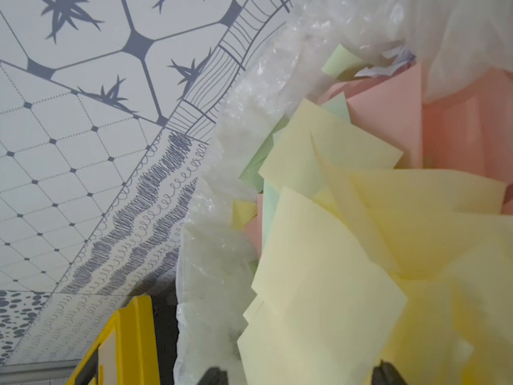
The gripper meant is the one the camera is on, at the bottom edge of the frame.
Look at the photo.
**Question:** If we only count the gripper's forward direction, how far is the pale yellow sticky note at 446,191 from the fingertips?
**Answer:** Around 4.1 centimetres forward.

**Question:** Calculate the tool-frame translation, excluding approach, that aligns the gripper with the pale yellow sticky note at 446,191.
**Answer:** The gripper should go 5.1 centimetres right and 3.7 centimetres up.

